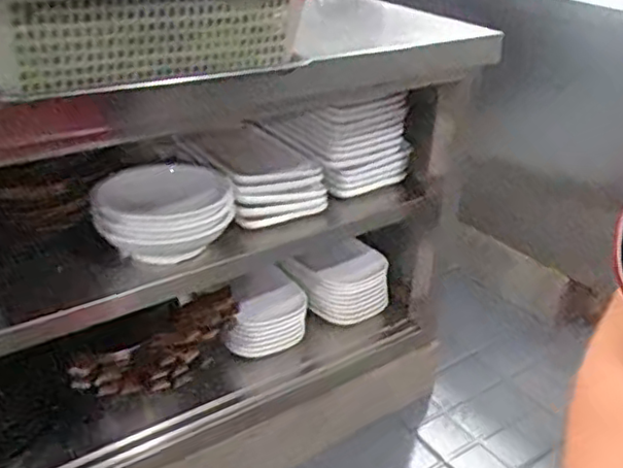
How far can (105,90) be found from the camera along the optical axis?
780 millimetres

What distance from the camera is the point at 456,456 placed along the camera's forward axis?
1.453 meters

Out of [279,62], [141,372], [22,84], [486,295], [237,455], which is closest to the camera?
[22,84]

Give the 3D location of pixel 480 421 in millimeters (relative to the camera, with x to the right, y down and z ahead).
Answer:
(380, 421, 1554)

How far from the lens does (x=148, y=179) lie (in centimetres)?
122.0

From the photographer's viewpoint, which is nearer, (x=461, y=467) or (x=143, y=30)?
(x=143, y=30)

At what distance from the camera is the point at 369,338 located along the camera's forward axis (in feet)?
4.823

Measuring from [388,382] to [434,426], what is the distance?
0.447 feet

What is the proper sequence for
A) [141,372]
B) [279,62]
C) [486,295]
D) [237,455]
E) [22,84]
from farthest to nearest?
[486,295], [237,455], [141,372], [279,62], [22,84]

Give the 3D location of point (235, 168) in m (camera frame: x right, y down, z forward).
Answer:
(-0.144, -0.124, 1.288)

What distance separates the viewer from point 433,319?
1567 mm

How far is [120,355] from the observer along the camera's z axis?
3.984 ft

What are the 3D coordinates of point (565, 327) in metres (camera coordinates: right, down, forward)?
(0.675, 0.247, 1.827)

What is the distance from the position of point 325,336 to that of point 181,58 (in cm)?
78.5

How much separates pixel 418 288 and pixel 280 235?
1.321 ft

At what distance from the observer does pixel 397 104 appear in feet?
4.486

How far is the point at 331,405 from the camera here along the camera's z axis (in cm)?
141.3

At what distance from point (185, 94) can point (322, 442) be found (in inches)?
33.62

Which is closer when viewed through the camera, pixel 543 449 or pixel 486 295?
pixel 543 449

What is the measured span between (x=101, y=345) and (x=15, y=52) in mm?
627

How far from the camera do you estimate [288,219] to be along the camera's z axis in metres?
1.270

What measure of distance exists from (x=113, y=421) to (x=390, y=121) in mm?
769

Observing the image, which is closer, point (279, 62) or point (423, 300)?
point (279, 62)
